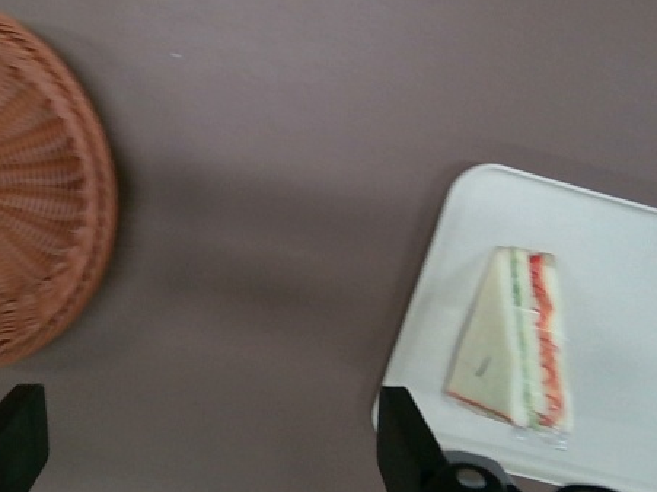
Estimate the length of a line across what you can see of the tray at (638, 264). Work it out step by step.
Physical size: about 26.7 cm
Edge pixels: (544, 480), (621, 200)
Apparent size = sqrt((621 - 544)^2 + (480 - 200)^2) = 290 px
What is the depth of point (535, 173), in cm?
46.2
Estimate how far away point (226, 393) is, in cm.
50.9
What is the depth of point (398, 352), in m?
0.493
